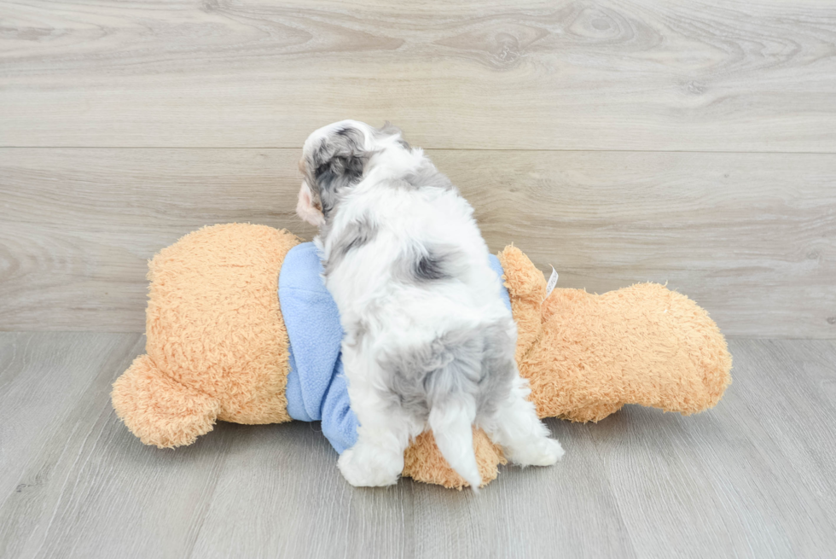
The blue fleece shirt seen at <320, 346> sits 59.8 cm from the camera.
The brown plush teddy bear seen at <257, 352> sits 59.9 cm from the camera.
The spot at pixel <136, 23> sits 65.4 cm from the camera.
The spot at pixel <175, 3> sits 64.9 cm from the camera.
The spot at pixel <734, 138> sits 69.5 cm from the camera.
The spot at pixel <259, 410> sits 61.5 cm from the camera.
